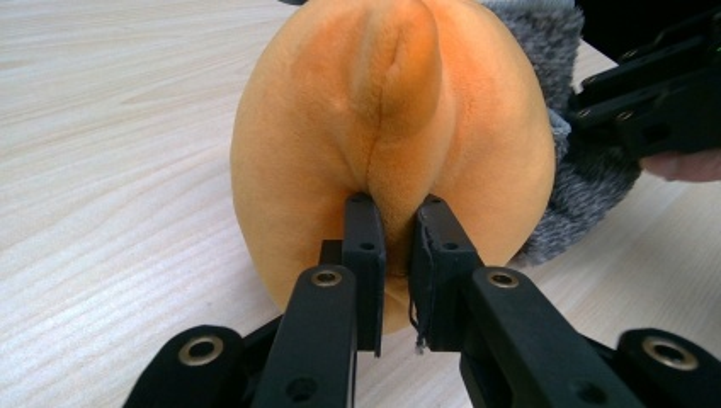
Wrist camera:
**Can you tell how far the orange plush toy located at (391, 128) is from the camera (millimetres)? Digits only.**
86

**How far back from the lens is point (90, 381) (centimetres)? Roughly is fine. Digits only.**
14

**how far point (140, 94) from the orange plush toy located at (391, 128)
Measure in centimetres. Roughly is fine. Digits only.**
20

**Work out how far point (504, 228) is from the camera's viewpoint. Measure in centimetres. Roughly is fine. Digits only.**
11

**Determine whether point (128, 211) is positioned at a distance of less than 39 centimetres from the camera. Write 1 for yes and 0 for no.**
1

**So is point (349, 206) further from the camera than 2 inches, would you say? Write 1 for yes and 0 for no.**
1

